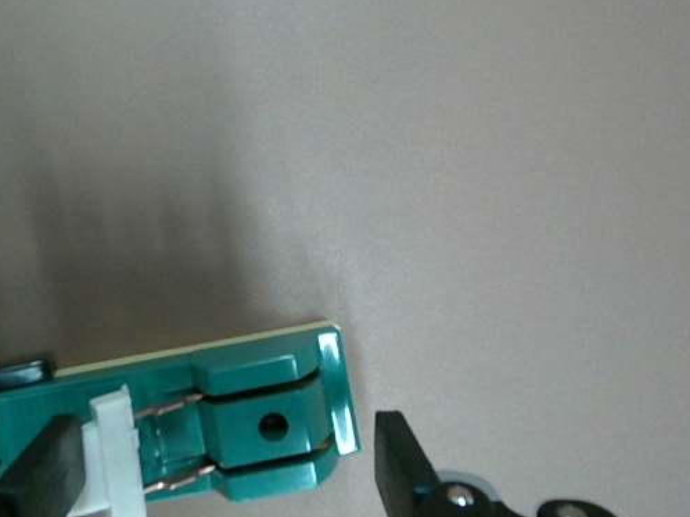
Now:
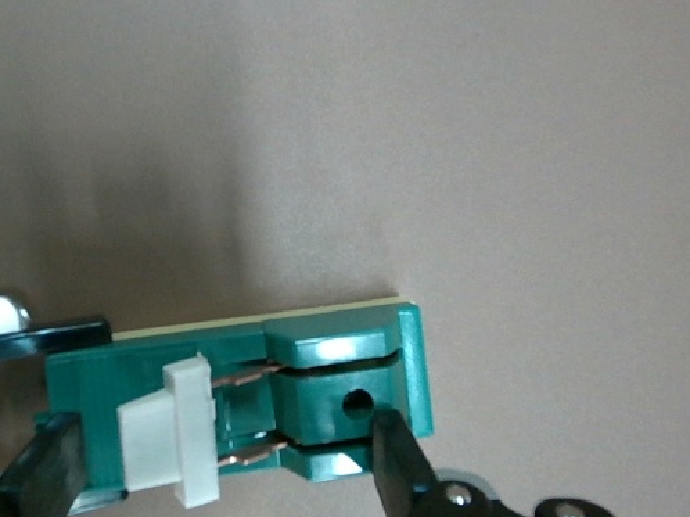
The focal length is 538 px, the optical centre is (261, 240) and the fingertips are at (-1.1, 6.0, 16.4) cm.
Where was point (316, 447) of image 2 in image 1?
[236, 469]
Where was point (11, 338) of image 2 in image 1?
out of view
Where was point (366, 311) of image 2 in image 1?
[286, 337]
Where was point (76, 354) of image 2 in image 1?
[16, 392]
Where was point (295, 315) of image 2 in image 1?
[222, 344]
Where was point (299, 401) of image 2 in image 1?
[219, 426]
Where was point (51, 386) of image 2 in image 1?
out of view
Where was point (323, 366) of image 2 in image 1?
[238, 392]
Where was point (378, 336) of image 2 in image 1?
[290, 360]
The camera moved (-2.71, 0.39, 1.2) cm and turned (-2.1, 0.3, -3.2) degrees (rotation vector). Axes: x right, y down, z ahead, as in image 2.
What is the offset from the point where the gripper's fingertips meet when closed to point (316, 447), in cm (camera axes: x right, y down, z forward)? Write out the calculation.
Same point in image 1: (236, 469)
Lens distortion: small
With the camera's turn undone = (236, 469) rotated by (2.1, -0.3, 3.2) degrees = (222, 444)
Parallax in x = 222 - 316 = -94 px
Pixels from centre = 222 - 261 = -39 px
Depth = (focal length * move right - pixels from centre * move ahead) / parallax = (538 * (-2.71) - (-39) * 1.2) / (-94) = (-1457.98 - (-46.8)) / (-94) = -1411.18 / (-94) = 15.0 cm
Right of the camera = (x - centre x) * depth / focal length = (316 - 261) * 15.0 / 538 = 1.5 cm
Down from the camera = (y - centre y) * depth / focal length = (447 - 240) * 15.0 / 538 = 5.8 cm
Offset = (right, down, depth) - fingertips = (1.5, 5.8, 15.0) - (-1.1, 6.0, 16.4) = (2.6, -0.2, -1.4) cm
Between the fingers? maybe
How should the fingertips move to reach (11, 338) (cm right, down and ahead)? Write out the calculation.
Same point in image 1: out of view, so can't triangulate
Depth ≈ 16.3 cm
Right of the camera = (x - centre x) * depth / focal length = (11 - 261) * 16.3 / 538 = -7.6 cm
Down from the camera = (y - centre y) * depth / focal length = (338 - 240) * 16.3 / 538 = 3.0 cm
Offset = (right, down, depth) - fingertips = (-7.6, 3.0, 16.3) - (-1.1, 6.0, 16.4) = (-6.5, -3.0, -0.1) cm
Between the fingers? no
